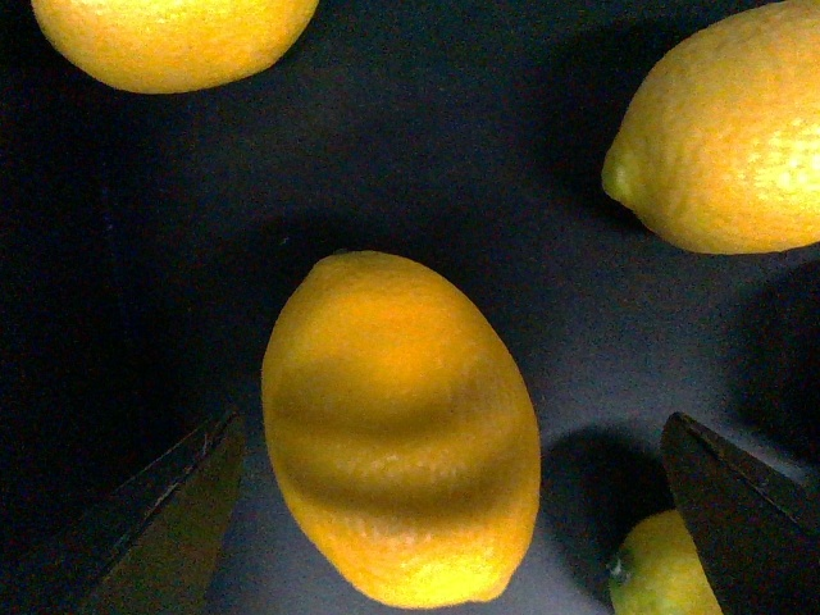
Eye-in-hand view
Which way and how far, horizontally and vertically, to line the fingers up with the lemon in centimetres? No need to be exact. left: 1 / up: 0
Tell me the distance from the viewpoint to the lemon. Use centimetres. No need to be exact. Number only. 10
